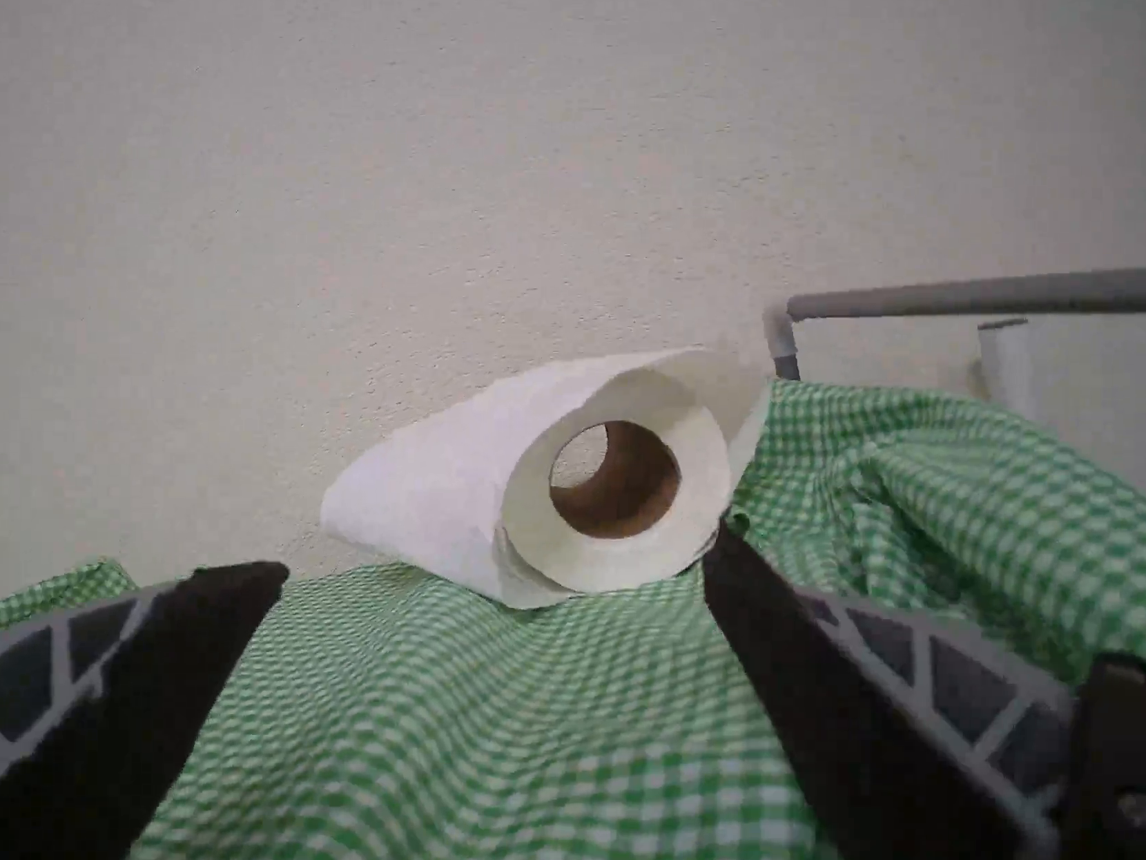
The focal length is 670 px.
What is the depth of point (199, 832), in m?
0.097
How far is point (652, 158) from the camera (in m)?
0.408
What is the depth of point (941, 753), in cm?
5.9
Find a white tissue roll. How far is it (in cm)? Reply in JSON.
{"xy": [449, 497], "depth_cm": 21.5}
